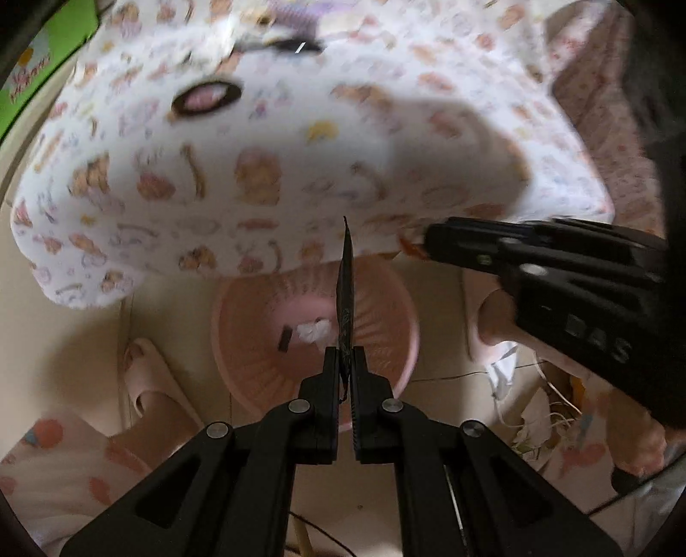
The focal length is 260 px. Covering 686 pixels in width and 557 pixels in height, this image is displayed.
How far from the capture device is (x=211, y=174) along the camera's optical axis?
109 mm

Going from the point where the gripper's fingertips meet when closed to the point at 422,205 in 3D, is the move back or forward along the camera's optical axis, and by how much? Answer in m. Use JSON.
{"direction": "forward", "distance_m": 0.028}

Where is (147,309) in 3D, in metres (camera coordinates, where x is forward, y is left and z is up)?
(0.447, 0.409, -0.049)

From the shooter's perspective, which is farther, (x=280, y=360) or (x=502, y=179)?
(x=280, y=360)

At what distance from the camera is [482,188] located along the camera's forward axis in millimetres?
137

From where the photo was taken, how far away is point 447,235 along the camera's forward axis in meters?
0.110

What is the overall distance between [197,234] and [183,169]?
3.27 inches

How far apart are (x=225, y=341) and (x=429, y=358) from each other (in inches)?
15.99

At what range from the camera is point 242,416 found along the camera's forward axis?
1.442 ft

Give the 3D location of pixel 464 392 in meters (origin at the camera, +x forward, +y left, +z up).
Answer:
(0.511, -0.277, -0.238)

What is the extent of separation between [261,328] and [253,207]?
0.334m

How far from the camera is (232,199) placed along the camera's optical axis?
133mm

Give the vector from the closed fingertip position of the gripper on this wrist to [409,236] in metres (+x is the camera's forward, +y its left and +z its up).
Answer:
(0.004, -0.036, 0.061)

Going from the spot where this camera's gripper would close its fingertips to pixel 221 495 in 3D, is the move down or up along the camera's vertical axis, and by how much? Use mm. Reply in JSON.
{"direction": "down", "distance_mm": 19}

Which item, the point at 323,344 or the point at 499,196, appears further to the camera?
the point at 323,344

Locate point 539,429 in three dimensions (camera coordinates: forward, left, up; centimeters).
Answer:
(51.4, -57.0, -41.2)

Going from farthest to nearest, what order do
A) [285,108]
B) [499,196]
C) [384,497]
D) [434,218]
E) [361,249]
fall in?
[384,497], [361,249], [434,218], [499,196], [285,108]

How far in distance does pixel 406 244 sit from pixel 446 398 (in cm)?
49.1

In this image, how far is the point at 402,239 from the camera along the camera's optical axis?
14.1 cm

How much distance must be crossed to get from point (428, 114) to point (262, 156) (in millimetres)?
99

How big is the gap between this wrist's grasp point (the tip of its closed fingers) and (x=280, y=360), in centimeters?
37.2

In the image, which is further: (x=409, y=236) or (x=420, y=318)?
(x=420, y=318)

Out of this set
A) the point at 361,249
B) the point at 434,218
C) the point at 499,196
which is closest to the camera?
the point at 499,196

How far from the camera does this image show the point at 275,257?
0.232 metres

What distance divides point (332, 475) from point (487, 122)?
59.4cm

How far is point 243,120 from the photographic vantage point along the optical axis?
106 mm

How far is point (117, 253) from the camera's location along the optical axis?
0.528ft
